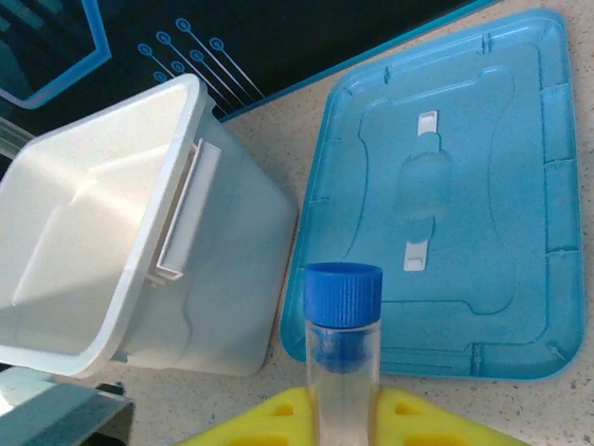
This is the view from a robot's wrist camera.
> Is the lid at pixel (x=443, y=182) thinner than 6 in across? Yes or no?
No.
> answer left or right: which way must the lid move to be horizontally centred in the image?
left
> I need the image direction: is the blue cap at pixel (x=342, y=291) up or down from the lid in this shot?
down
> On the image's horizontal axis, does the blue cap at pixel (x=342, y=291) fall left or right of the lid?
left
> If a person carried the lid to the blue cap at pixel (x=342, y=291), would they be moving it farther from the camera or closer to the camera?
closer
